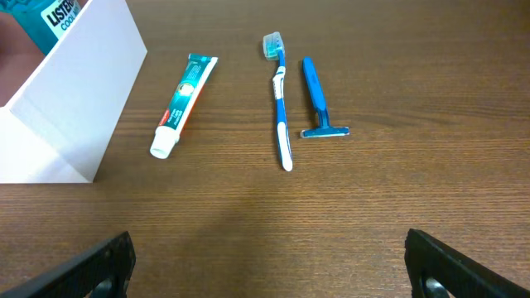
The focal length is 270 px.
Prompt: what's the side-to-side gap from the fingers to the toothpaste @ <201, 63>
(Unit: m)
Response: Something like 0.072 m to the left.

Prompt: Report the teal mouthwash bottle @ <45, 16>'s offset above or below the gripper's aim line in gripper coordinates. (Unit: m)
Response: Go 0.078 m up.

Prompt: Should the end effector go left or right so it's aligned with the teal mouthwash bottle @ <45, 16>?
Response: Confirmed: left.

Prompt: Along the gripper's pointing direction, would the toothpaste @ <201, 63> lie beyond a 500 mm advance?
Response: No

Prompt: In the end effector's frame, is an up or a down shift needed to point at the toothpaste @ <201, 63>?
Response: It's up.

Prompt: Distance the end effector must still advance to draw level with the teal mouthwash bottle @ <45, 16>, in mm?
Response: Around 164 mm to go.

